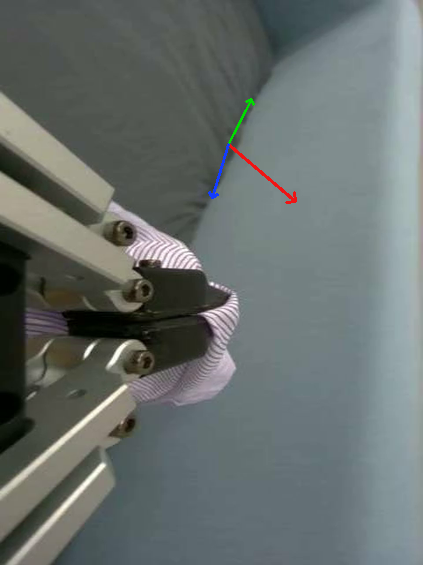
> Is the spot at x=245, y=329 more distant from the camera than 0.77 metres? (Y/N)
N
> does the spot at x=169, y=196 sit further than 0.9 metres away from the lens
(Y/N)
N
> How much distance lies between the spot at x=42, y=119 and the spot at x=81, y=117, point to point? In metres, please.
0.070
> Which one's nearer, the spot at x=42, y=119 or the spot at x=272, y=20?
spot at x=42, y=119
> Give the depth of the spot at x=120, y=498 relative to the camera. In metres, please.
0.456
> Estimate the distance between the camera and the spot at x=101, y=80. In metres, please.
0.566
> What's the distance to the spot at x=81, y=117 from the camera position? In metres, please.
0.531
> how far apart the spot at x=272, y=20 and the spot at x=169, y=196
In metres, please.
0.911
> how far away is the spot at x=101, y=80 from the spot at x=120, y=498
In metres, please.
0.758
